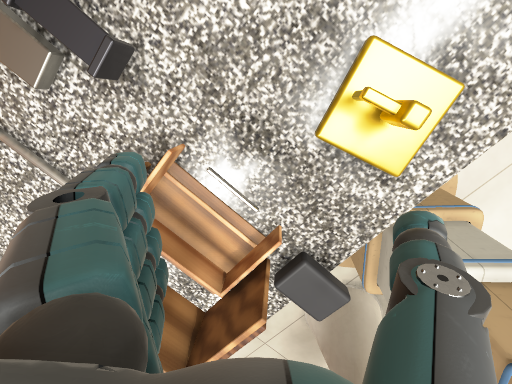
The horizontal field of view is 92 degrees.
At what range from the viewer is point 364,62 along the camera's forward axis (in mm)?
288

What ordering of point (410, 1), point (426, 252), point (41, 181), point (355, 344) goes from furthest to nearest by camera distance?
point (355, 344), point (41, 181), point (410, 1), point (426, 252)

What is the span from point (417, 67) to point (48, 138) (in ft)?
1.719

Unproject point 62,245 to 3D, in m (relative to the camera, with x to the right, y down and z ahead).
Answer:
(-0.048, 0.013, 0.061)

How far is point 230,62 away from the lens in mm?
322

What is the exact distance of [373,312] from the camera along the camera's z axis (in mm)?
1339

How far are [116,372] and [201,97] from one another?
0.346m

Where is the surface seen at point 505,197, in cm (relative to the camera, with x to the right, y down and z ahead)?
(119.9, 2.6, 118.1)

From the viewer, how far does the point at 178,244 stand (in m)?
0.377

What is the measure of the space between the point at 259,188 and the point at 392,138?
19.2cm

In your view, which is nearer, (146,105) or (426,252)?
(426,252)

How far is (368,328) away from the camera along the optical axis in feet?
4.078

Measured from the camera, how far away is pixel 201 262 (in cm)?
38.3

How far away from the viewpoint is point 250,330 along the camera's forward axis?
0.874 feet

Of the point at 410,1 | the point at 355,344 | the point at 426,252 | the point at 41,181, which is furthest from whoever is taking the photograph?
the point at 355,344

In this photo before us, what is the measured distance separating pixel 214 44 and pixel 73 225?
31.7 cm

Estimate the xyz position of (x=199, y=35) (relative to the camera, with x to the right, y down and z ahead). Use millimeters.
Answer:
(-72, -200, 314)

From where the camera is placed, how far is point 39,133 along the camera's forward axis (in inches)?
15.03

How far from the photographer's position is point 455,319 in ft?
0.274

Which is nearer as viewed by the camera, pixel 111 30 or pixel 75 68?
pixel 111 30

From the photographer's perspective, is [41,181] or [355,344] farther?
[355,344]

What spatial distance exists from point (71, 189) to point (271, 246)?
0.261 meters

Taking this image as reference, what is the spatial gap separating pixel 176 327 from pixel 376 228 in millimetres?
335
